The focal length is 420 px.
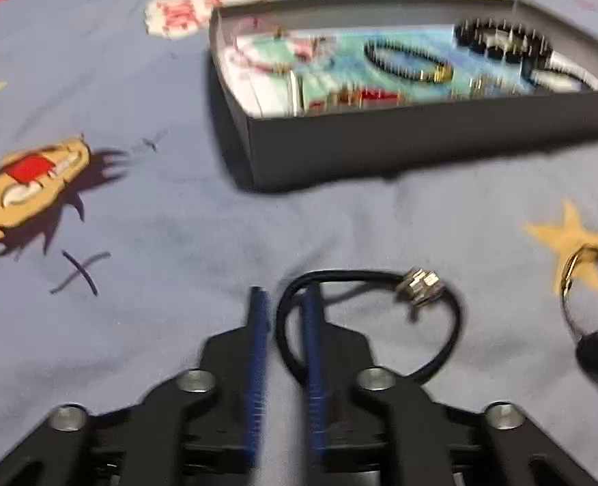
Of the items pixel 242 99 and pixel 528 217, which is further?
pixel 242 99

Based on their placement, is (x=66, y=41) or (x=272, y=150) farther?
(x=66, y=41)

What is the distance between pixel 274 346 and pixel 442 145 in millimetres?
116

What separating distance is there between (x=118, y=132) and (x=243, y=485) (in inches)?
7.31

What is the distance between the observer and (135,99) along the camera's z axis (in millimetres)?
231

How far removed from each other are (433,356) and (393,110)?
0.09 metres

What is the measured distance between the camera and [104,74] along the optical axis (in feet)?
0.85

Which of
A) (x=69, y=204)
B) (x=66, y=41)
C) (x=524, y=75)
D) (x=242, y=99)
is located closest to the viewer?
(x=69, y=204)

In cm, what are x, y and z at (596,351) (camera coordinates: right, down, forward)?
(10.4, 4.1, 11.8)

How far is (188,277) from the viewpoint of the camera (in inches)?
5.19

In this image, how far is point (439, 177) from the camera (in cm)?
17.4

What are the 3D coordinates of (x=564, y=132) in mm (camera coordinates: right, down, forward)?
(146, -56, 191)

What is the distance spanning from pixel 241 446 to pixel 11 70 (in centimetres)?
34.9

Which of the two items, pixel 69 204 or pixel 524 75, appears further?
pixel 524 75

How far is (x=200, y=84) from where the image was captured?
243mm

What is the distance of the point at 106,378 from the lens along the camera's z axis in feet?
0.35

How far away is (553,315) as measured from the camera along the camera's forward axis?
132 millimetres

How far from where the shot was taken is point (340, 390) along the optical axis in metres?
0.08

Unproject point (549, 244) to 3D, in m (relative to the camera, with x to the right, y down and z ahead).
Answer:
(0.102, 0.003, 0.150)

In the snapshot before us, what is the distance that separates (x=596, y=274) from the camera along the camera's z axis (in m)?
0.14

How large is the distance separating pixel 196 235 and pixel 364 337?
0.239ft

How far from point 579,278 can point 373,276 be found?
0.292ft

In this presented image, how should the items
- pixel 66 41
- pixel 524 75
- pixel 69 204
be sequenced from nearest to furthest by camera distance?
pixel 69 204 < pixel 524 75 < pixel 66 41
